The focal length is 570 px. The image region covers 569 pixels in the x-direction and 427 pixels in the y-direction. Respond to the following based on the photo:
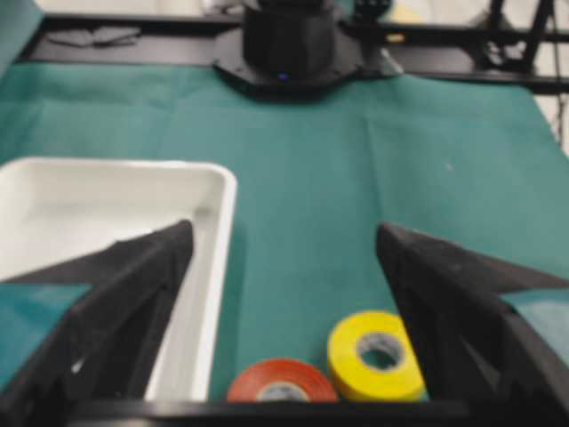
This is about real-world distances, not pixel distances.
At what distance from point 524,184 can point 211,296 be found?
14.95 inches

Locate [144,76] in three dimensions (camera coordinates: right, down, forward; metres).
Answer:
(-0.181, -0.183, 0.782)

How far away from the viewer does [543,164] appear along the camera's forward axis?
2.093 ft

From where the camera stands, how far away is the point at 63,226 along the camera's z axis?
0.53 meters

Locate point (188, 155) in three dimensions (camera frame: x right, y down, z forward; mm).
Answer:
(-97, -61, 633)

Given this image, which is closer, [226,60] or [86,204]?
[86,204]

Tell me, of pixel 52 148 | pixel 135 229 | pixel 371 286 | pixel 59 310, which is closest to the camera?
pixel 59 310

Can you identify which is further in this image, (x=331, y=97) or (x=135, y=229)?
(x=331, y=97)

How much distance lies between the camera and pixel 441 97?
75.7 centimetres

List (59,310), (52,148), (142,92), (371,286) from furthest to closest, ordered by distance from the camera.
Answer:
(142,92) → (52,148) → (371,286) → (59,310)

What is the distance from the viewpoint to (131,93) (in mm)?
743

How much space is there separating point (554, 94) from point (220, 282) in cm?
61.2

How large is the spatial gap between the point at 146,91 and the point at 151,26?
0.22 metres

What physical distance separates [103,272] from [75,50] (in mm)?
831

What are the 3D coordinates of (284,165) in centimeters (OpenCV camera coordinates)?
(1.0, -4.8, 62.2)

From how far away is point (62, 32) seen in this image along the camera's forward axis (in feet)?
2.94

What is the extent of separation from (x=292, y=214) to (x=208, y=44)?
426 mm

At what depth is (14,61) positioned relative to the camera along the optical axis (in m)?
0.81

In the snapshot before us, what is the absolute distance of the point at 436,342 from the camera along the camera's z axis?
13.2 centimetres

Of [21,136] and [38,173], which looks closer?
[38,173]

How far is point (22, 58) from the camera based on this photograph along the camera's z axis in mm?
818

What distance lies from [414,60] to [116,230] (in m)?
0.54

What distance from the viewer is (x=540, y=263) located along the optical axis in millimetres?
510
